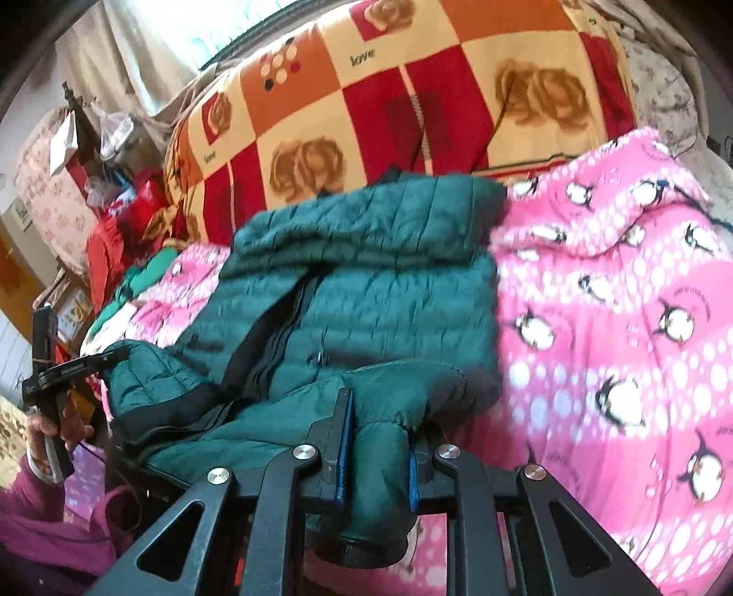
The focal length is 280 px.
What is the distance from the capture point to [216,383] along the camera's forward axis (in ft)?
0.89

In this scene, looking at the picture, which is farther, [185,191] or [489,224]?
[185,191]

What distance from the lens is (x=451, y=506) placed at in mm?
64

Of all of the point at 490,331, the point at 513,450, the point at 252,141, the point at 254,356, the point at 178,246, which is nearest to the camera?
the point at 513,450

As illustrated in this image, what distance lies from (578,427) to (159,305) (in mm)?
830

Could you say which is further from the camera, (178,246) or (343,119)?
(178,246)

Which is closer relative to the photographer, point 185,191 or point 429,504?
point 429,504

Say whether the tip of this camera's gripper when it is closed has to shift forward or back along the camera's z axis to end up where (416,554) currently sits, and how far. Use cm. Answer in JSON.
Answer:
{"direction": "forward", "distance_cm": 2.2}

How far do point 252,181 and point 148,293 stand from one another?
0.42 m

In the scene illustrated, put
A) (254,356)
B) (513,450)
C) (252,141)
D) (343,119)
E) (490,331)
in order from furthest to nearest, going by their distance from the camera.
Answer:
(252,141)
(343,119)
(254,356)
(490,331)
(513,450)

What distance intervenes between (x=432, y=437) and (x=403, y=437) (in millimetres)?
12

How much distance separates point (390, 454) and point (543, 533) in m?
0.06

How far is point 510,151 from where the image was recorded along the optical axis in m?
0.37

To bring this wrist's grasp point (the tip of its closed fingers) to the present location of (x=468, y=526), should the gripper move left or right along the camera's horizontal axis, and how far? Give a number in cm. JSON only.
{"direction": "right", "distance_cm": 2.1}

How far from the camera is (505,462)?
0.17 metres

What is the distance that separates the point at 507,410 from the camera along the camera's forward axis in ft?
0.63

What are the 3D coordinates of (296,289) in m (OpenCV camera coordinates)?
(-0.090, -0.043, 0.341)

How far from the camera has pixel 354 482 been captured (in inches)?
3.16

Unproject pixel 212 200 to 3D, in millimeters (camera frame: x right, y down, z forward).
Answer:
(-460, -365, 679)

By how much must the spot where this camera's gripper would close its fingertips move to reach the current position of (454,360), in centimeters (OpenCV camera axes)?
(6.5, -0.9, 8.0)

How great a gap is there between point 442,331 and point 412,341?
2.7 centimetres

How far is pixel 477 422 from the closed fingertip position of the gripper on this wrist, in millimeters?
112

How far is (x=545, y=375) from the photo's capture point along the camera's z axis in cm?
19.8

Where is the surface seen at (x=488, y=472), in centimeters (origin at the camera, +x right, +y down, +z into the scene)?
(3.6, 4.5, 7.2)

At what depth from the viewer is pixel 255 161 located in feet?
1.89

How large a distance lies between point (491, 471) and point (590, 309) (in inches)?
9.86

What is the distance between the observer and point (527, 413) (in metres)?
0.18
